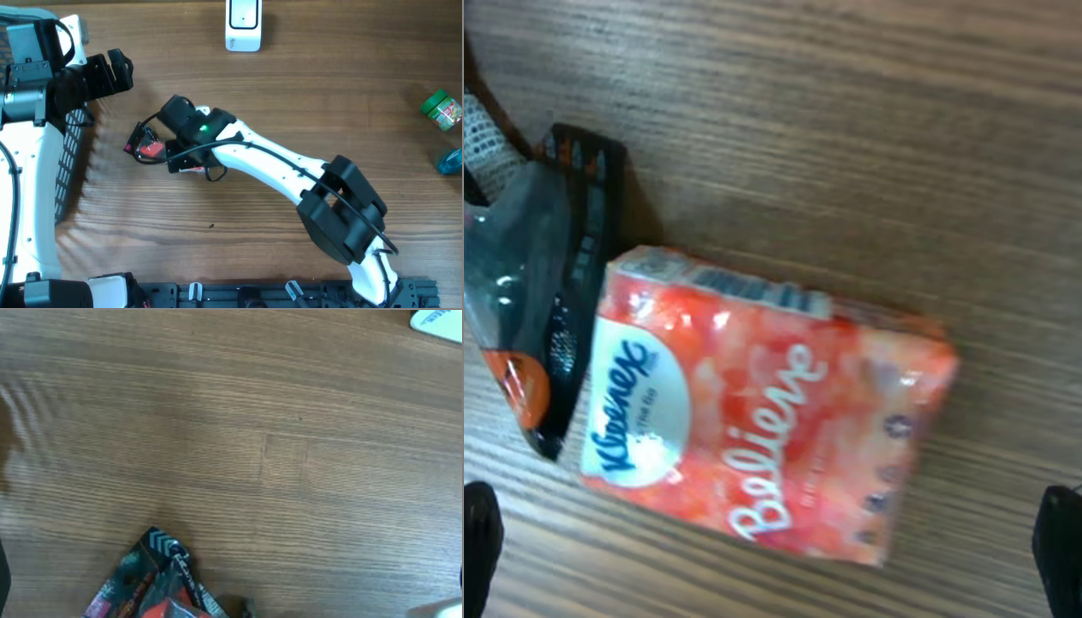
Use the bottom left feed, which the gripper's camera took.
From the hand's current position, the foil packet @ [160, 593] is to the left.
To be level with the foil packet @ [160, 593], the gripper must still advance 5.9 in.
